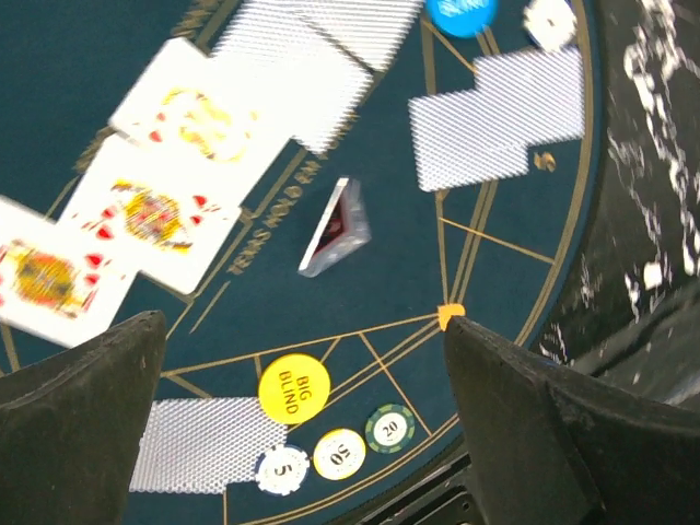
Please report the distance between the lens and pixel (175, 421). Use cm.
30.4 centimetres

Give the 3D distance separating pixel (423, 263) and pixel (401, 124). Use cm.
9.9 centimetres

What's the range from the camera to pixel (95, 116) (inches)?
10.2 inches

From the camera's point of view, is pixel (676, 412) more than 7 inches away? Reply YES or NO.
NO

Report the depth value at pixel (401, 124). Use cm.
32.5 centimetres

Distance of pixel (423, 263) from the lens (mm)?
348 millimetres

